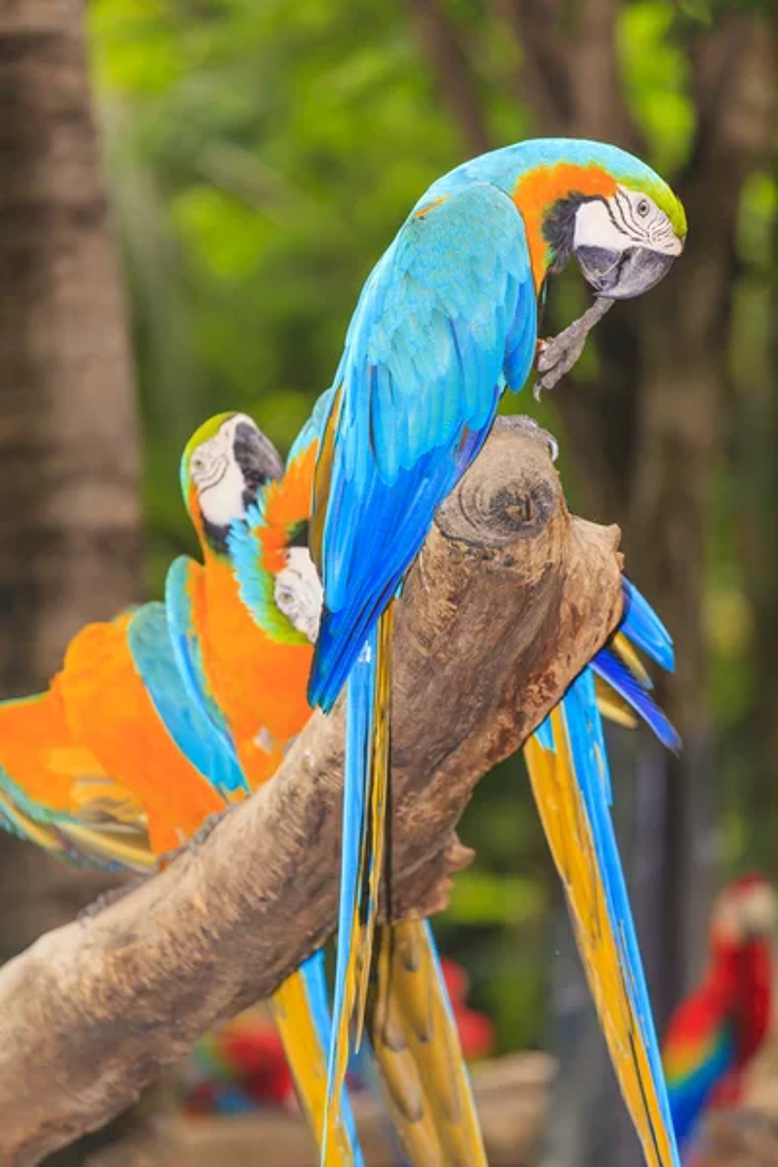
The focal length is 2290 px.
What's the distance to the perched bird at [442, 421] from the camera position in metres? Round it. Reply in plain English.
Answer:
The depth is 1.6 m.
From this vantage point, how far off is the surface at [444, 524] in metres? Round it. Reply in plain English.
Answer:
Looks like 1.6 m.
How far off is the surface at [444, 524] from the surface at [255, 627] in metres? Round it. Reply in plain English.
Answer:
Roughly 0.3 m in a straight line.
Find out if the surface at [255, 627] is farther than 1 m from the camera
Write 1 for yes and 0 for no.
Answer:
1
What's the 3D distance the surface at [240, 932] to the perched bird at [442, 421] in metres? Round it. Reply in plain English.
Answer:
Around 0.5 m, point to point.
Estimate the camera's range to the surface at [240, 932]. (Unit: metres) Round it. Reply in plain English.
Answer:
Maybe 1.8 m.
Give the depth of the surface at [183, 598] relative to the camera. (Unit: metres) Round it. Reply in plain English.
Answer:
Depth: 1.9 m.
